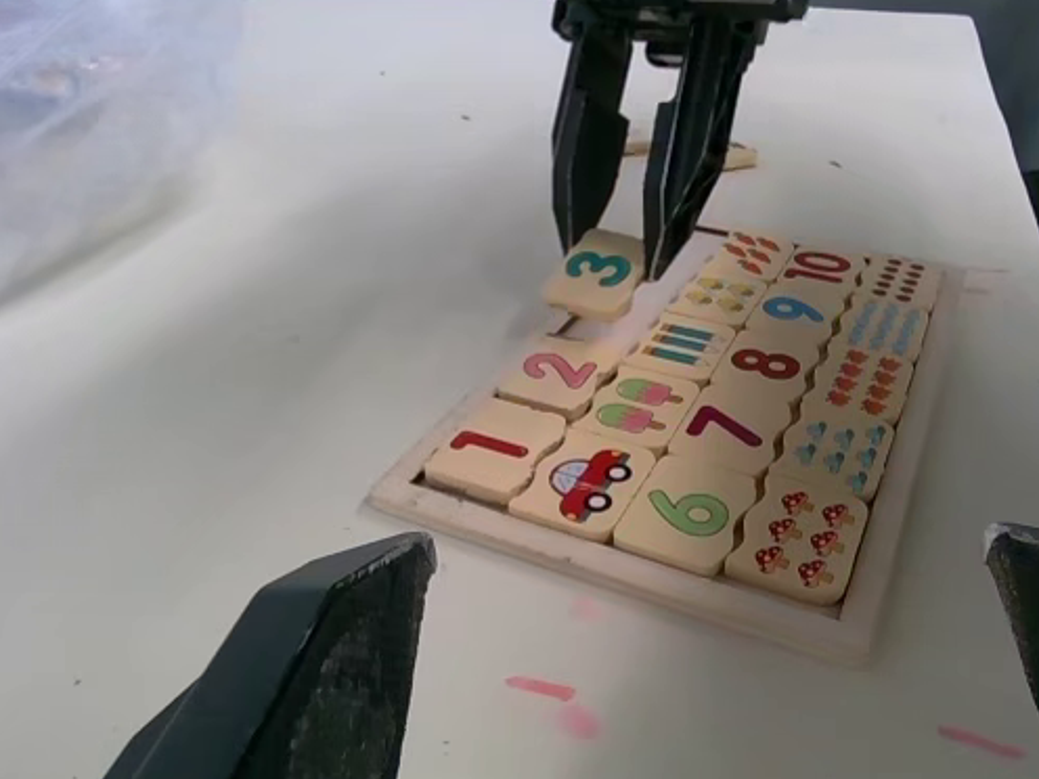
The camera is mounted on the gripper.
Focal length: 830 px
Before the grasp: does the tile at (688,507) fit within a 12 mm grip aperture? -> no
What is the distance between the camera and the puzzle board at (688,440)? -> 228 mm
